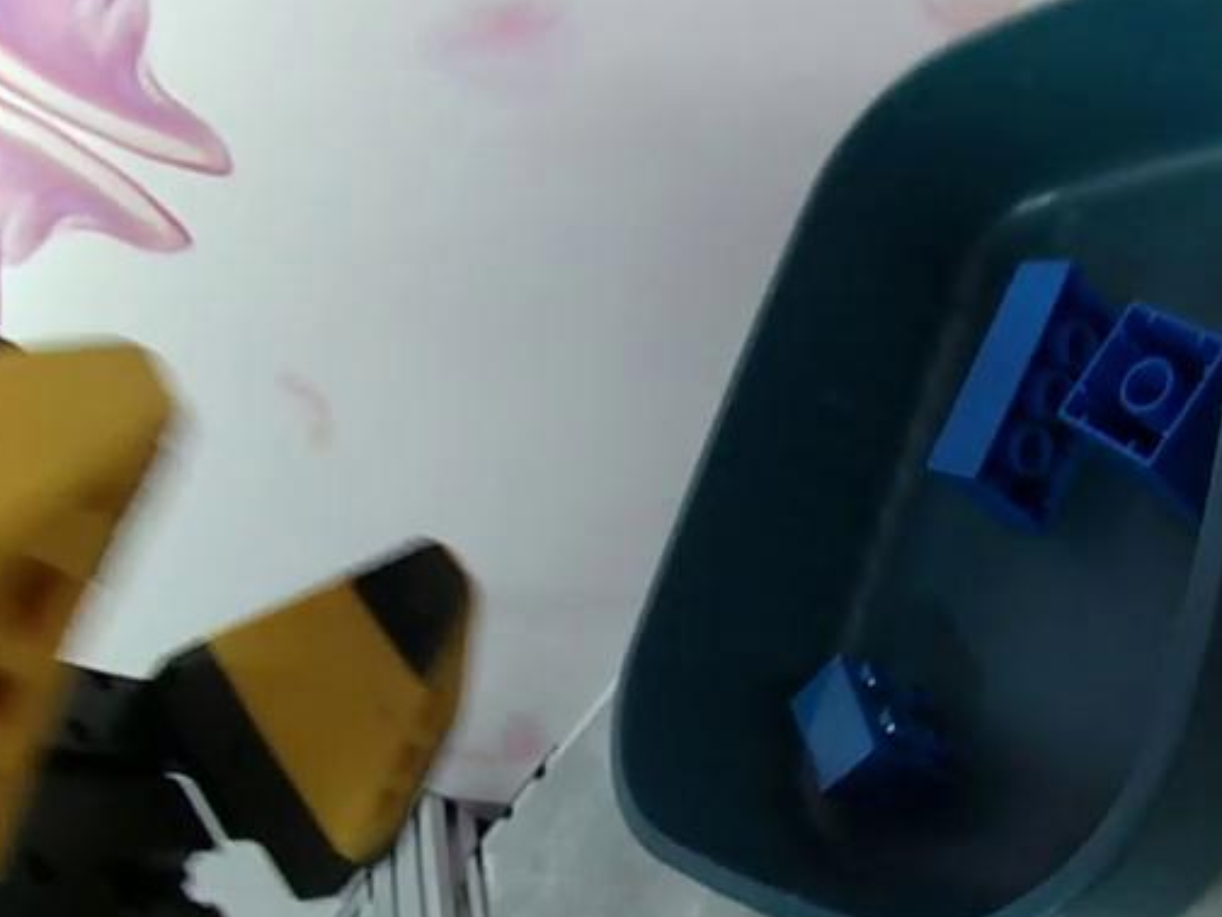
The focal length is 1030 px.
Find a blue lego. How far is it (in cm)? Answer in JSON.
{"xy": [1000, 445], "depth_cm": 24.6}
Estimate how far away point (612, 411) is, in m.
0.426
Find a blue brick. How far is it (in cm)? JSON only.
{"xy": [871, 741], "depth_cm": 23.0}
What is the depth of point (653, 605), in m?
0.269
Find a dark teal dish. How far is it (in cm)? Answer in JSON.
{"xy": [1121, 132], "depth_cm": 26.6}
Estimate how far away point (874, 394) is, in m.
0.304
